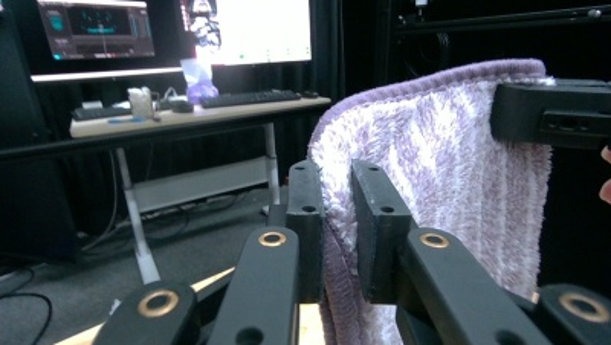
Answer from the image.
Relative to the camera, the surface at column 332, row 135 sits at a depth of 0.12 metres.
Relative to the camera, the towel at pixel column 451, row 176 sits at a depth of 0.14 metres.
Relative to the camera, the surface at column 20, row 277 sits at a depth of 1.52 metres.
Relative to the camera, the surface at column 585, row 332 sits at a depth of 0.05 metres.
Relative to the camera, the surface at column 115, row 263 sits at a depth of 1.60 metres.
